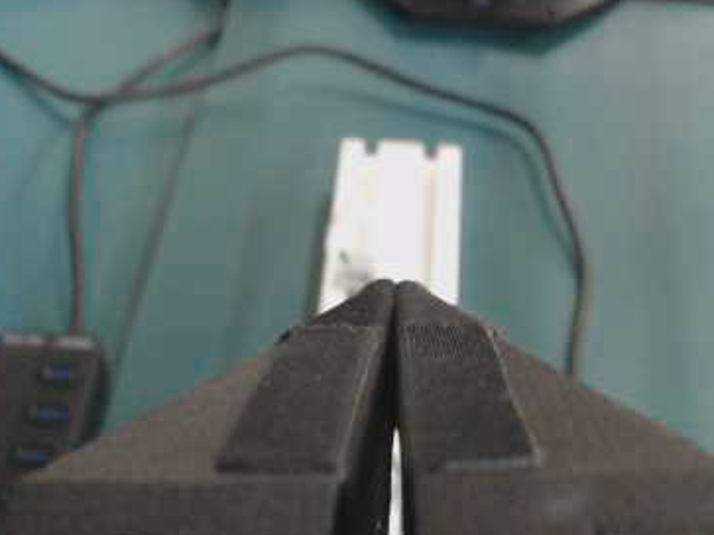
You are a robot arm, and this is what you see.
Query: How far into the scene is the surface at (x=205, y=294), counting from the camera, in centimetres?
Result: 58.8 centimetres
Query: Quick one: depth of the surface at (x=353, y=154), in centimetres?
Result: 63.5 centimetres
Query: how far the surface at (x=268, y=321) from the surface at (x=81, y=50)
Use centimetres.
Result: 23.7 centimetres
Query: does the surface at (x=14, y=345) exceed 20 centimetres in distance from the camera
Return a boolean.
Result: true
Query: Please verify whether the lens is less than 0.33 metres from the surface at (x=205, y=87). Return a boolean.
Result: false
